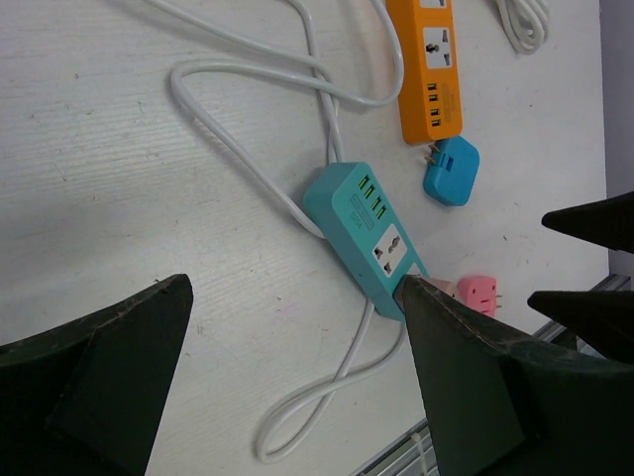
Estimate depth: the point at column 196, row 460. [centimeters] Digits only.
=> 29.3
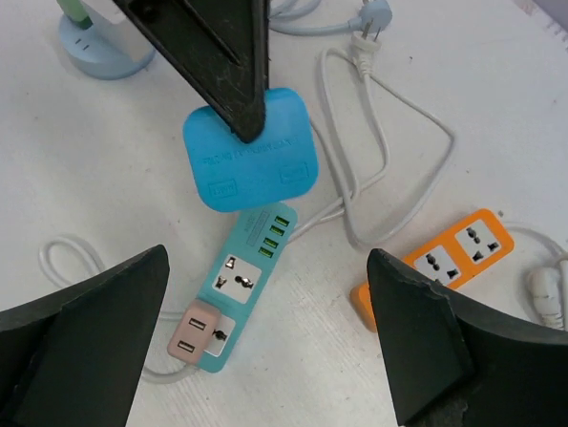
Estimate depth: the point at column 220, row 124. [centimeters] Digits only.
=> 18.6
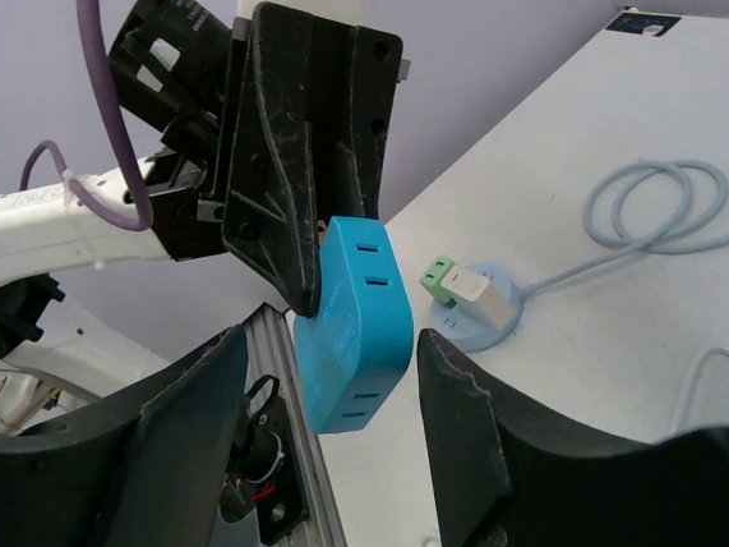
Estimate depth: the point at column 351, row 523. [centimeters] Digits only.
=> 51.4
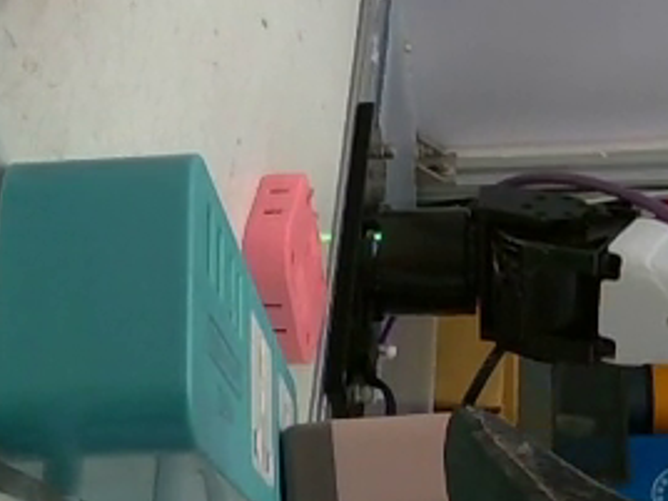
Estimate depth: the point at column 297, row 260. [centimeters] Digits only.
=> 35.6
